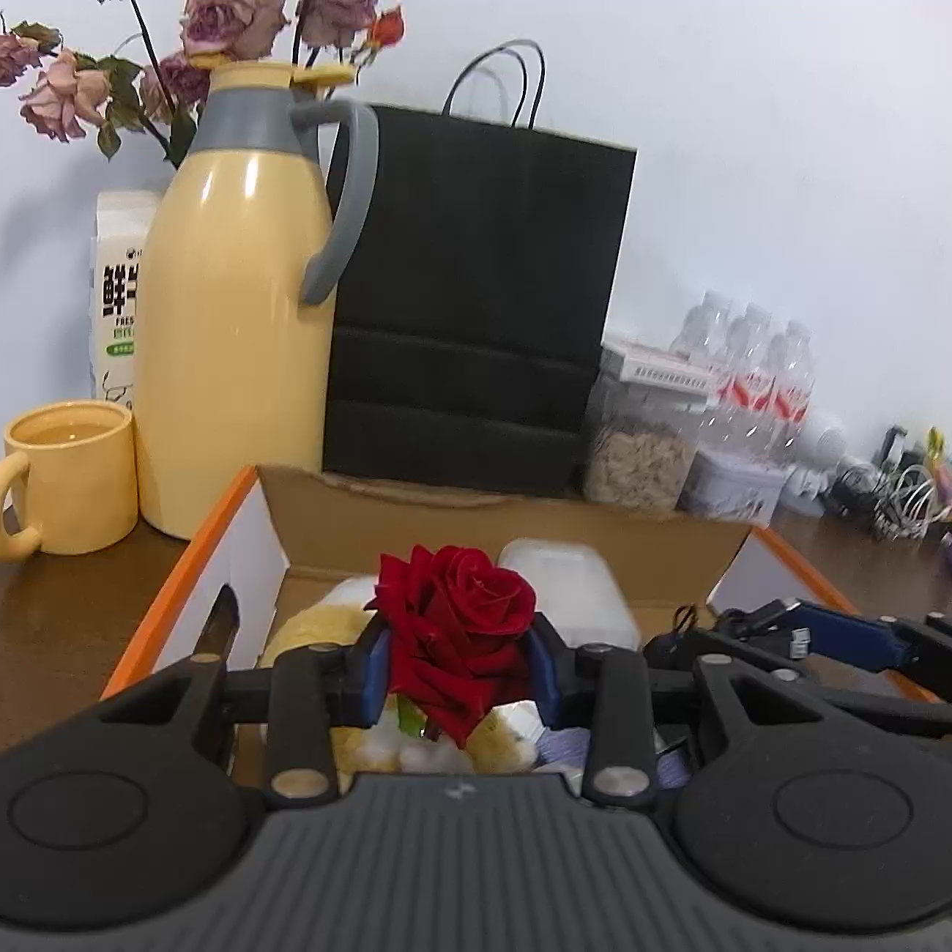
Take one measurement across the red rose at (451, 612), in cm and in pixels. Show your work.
Actual span ≈ 4.9 cm
Edge pixels: (444, 732), (456, 546)
Apparent span = sqrt((456 - 444)^2 + (732 - 546)^2) = 186 px
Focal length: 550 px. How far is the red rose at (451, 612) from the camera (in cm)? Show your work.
Depth = focal length * actual span / apparent span = 550 * 4.9 / 186 = 14.5 cm
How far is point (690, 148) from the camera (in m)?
0.483
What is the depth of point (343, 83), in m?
0.256
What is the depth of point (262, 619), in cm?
26.2
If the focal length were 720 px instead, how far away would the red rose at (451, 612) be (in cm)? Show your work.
Depth = focal length * actual span / apparent span = 720 * 4.9 / 186 = 19.0 cm
